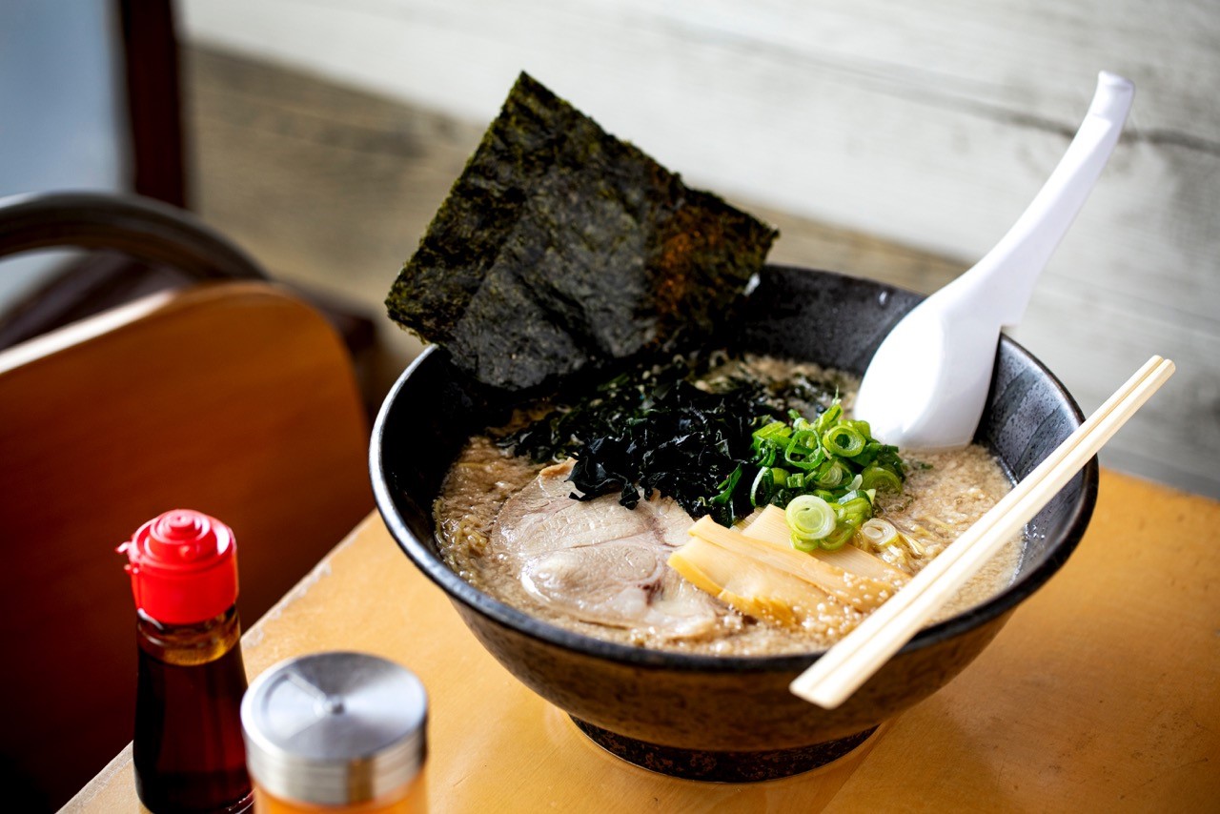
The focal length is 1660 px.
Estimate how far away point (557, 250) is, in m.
0.540
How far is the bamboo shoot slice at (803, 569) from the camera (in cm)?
44.1
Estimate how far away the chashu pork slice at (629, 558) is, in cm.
45.7
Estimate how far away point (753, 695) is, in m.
0.402
